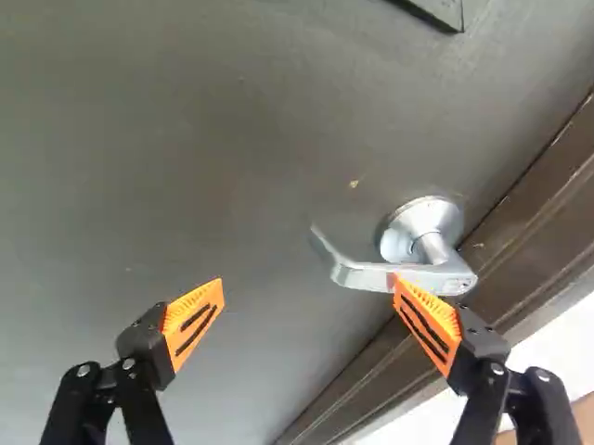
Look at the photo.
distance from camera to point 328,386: 0.456 m
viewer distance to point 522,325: 0.197 m
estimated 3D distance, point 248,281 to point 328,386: 0.357 m
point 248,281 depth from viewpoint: 0.245 m
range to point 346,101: 0.154 m
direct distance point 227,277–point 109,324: 0.161 m
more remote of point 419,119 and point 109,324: point 109,324
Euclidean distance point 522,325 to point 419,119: 0.207 m
